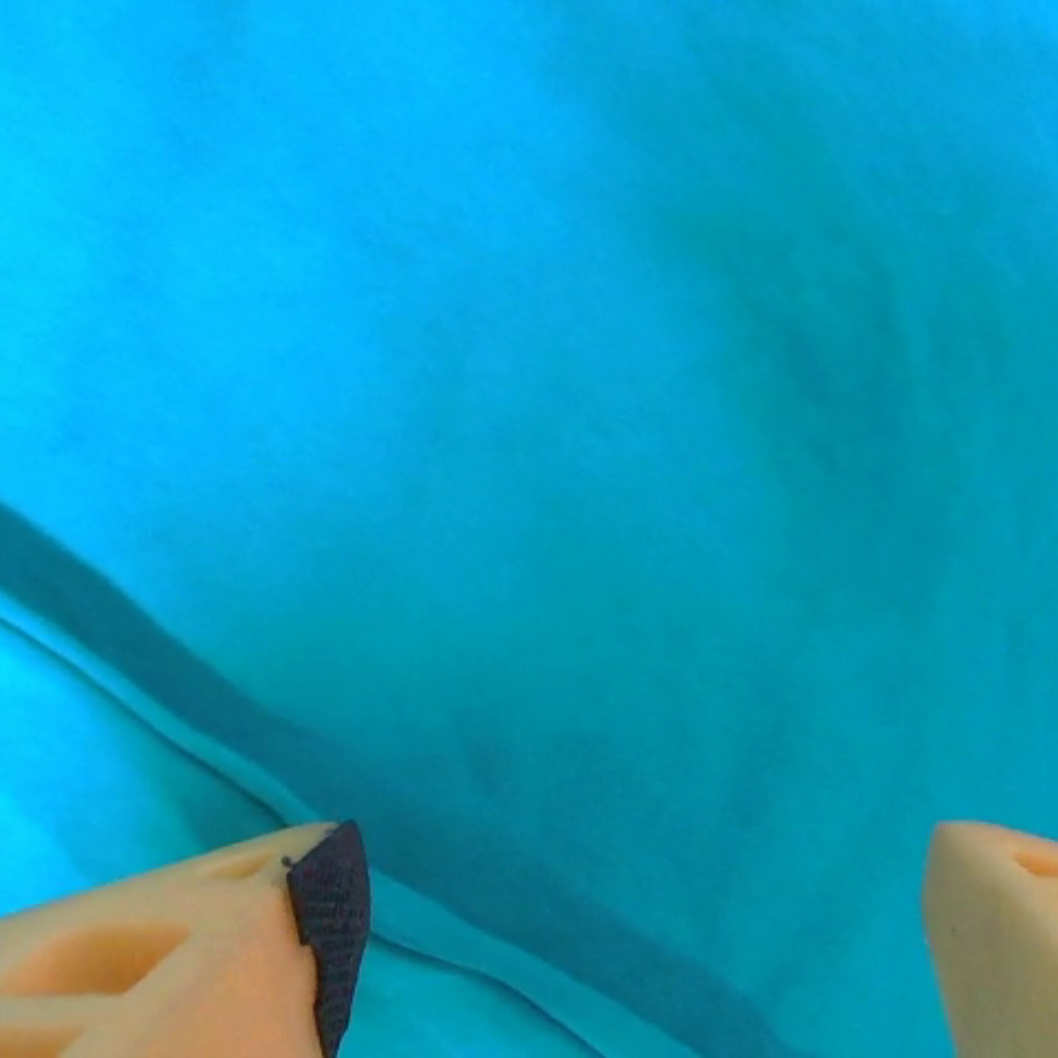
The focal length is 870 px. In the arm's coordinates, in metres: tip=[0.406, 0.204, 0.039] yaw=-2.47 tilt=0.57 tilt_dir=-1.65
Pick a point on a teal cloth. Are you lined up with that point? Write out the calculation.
Teal cloth: pixel (642, 457)
Going straight down, the gripper lands at: (563, 790)
Offset right in the image ≈ 0.010 m
Offset up in the image ≈ 0.045 m
Image right, in the arm's axes = (cos(yaw), sin(yaw)) = (cos(-2.47), sin(-2.47)) = (-0.783, -0.622)
Image up, in the arm's axes = (-sin(yaw), cos(yaw)) = (0.622, -0.783)
Move = offset right × image right + offset up × image up = 0.010 × (-0.783, -0.622) + 0.045 × (0.622, -0.783) = (0.020, -0.041) m
New position = tip + move = (0.406, 0.204) + (0.020, -0.041) = (0.426, 0.163) m
Distance to move = √(0.020² + (-0.041)²) = 0.046 m
Lined up (within 0.02 m)? 0.046 ≥ 0.02, so no
